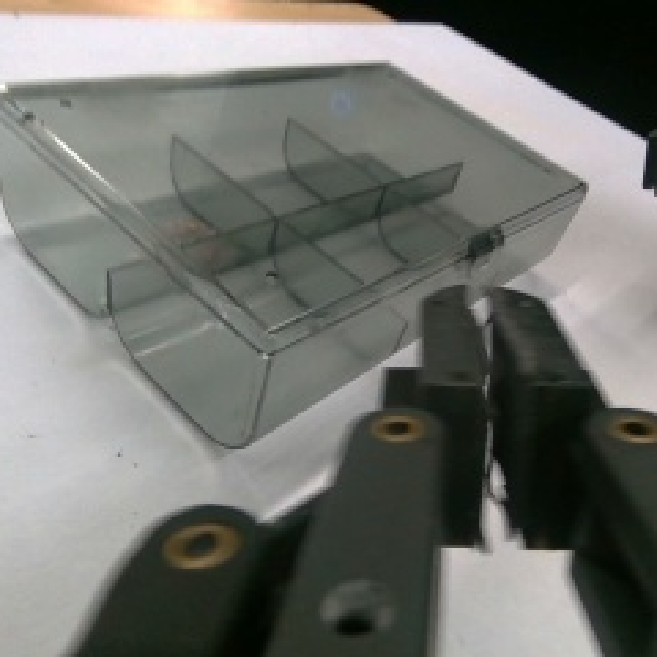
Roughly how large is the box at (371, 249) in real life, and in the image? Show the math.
Actual size ≈ 19.4 cm
Edge pixels: (46, 269), (557, 239)
Size in the image = √((557 - 46)² + (269 - 239)²) = 512 px
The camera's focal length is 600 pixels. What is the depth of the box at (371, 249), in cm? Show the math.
Distance from the camera = focal length × actual size / size in the image = 600 × 19.4 / 512 = 22.7 cm
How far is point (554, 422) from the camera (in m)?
0.078
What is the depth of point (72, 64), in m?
0.299
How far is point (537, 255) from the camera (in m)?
0.269
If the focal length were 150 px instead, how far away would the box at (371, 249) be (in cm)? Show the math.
Distance from the camera = focal length × actual size / size in the image = 150 × 19.4 / 512 = 5.7 cm
